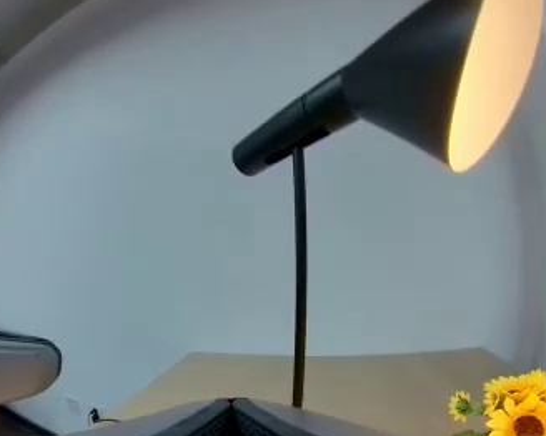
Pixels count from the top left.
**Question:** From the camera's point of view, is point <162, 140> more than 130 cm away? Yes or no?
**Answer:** No

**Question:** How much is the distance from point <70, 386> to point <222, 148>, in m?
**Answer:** Approximately 1.356 m

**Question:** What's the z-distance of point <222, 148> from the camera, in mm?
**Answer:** Approximately 821 mm

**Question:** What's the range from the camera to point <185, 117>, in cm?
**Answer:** Approximately 85.6 cm

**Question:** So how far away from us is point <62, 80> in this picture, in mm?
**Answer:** Approximately 1011 mm

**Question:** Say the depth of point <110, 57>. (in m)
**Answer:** Approximately 0.957 m

